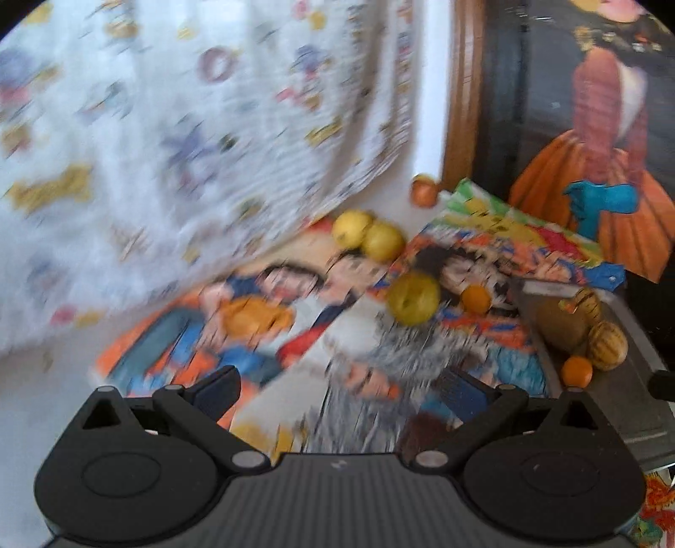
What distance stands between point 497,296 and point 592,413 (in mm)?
320

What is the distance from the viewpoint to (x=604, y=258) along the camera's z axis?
0.691 metres

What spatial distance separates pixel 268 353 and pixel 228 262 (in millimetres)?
109

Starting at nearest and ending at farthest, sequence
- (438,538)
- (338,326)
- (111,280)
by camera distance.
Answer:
(438,538), (111,280), (338,326)

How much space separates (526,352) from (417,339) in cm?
11.7

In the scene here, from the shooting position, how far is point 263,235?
33.6cm

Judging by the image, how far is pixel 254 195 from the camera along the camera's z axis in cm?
29.7

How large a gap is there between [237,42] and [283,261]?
263mm

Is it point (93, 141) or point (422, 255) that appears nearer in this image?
point (93, 141)

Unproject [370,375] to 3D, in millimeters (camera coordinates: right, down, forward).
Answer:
(24, 67, 244)

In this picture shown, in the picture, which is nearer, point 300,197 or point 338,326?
point 338,326

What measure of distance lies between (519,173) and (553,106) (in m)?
0.239

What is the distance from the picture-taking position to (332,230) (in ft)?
1.520

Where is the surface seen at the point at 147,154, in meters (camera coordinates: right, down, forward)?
(-0.149, -0.107, 0.191)

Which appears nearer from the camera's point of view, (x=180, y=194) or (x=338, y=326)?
(x=180, y=194)

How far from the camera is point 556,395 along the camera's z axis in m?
0.208

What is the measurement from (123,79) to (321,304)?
28.3 cm

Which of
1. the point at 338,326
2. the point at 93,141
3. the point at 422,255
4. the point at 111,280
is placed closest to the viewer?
the point at 93,141

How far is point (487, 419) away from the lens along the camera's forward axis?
0.240 ft

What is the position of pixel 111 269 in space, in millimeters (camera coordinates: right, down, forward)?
(-182, -18, 201)

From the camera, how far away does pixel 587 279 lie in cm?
37.0

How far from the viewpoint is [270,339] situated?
0.902ft

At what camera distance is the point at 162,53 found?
0.158m
